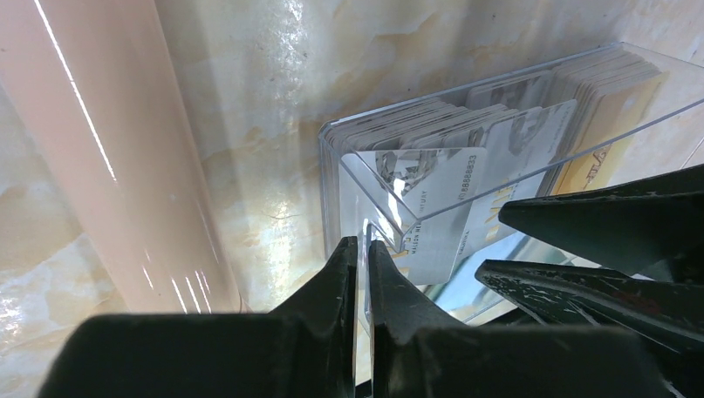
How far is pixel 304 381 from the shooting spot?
0.123 feet

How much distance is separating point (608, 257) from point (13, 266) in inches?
8.73

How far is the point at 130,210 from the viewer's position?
11.7 cm

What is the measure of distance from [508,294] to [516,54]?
0.112m

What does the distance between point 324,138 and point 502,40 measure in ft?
0.306

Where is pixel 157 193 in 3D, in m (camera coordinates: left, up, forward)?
(0.061, 0.002, 0.119)

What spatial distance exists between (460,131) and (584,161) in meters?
0.096

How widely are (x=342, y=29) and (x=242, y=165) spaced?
0.199ft

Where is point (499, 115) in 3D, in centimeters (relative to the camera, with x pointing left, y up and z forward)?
(-6.1, 3.5, 15.4)

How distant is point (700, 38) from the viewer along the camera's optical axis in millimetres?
259

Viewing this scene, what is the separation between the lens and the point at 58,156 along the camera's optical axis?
0.351 feet

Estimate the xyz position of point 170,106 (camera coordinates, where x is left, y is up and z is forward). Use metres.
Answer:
(0.054, 0.027, 0.113)

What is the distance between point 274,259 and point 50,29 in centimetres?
12.2

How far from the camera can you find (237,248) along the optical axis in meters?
0.167

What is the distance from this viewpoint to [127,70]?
9.9 centimetres

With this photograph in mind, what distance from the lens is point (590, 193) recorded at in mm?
144

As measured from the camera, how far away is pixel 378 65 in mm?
144

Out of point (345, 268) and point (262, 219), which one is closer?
point (345, 268)

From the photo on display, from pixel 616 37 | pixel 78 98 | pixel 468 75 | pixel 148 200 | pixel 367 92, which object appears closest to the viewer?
pixel 78 98

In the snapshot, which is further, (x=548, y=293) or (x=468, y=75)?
(x=468, y=75)

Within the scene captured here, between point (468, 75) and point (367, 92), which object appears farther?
point (468, 75)

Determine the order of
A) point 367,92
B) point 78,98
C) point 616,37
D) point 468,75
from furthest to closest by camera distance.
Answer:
1. point 616,37
2. point 468,75
3. point 367,92
4. point 78,98

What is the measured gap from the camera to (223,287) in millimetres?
157
